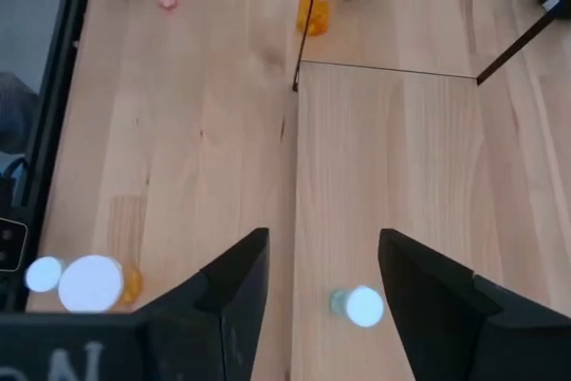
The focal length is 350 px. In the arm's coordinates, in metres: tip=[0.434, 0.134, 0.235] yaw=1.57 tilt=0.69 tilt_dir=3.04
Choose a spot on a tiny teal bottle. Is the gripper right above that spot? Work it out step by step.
Tiny teal bottle: pixel (358, 305)
Where the gripper would land: (282, 287)
Offset right in the image ≈ 0.047 m
Offset up in the image ≈ -0.018 m
Image right, in the arm's axes = (cos(yaw), sin(yaw)) = (cos(1.57), sin(1.57)) = (0.001, 1.000)
Image up, in the arm's axes = (-sin(yaw), cos(yaw)) = (-1.000, 0.001)
Move = offset right · image right + offset up · image up = 0.047 · (0.001, 1.000) + (-0.018) · (-1.000, 0.001) = (0.018, 0.047) m
New position = tip + move = (0.434, 0.134) + (0.018, 0.047) = (0.452, 0.181) m
Length of the move = √(0.018² + 0.047²) = 0.050 m
Lined up (within 0.02 m)? 0.050 ≥ 0.02, so no
